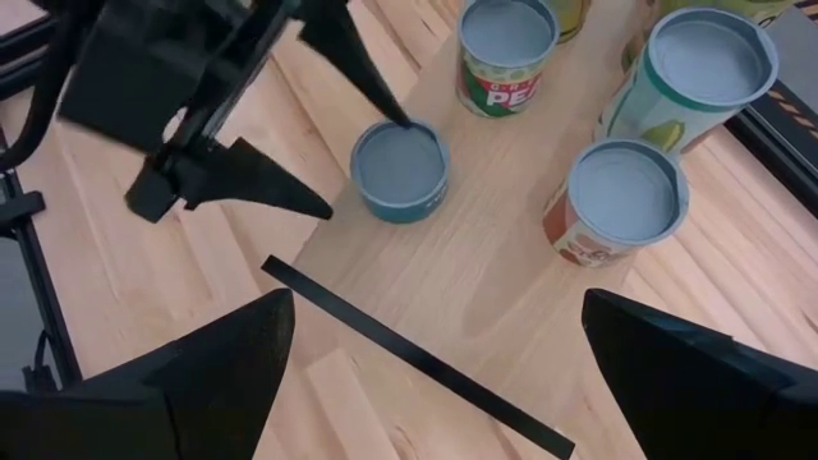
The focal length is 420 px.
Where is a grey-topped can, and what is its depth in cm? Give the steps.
Pixel: (399, 161)
Edge pixels: (350, 171), (447, 171)
Size in the image = 447 - 350 = 97 px
Real size: about 6.3 cm
Distance = focal length * real size / size in the image = 420 * 6.3 / 97 = 27.3 cm
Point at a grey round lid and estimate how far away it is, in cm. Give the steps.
Pixel: (506, 31)
Edge pixels: (462, 33), (555, 33)
Size in the image = 555 - 462 = 93 px
Real size: about 6.0 cm
Distance = focal length * real size / size in the image = 420 * 6.0 / 93 = 27.1 cm
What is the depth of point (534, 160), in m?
0.297
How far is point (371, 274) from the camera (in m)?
0.278
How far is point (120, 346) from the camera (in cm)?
42.1
